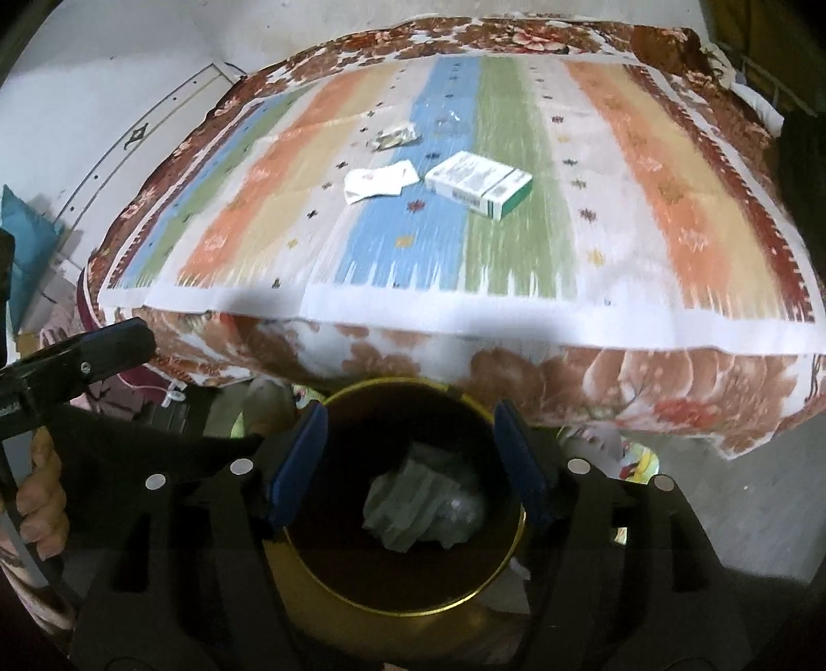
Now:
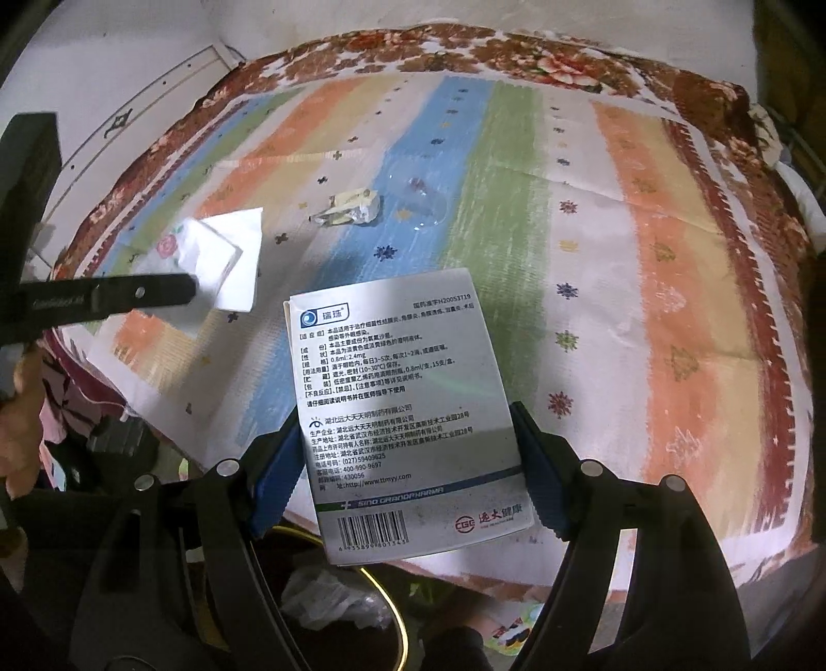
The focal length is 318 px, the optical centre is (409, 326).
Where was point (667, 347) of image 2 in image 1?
[655, 187]
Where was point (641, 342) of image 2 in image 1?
[634, 184]
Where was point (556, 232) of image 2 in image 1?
[552, 132]
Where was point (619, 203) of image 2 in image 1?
[595, 115]
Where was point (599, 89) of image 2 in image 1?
[567, 51]
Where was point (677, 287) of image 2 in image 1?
[653, 157]
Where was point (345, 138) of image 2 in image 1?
[373, 104]
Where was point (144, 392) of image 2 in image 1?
[220, 295]
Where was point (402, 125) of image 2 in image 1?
[417, 90]
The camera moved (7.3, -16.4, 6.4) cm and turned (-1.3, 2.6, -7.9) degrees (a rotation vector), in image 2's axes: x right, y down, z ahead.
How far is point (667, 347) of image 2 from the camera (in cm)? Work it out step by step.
Match in image 1: (655, 187)
Lens distortion: too large to triangulate
Estimated depth ~ 23.5 cm
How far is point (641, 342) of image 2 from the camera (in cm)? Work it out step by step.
Match in image 1: (634, 184)
Lens distortion: too large to triangulate
Estimated depth ~ 24.4 cm
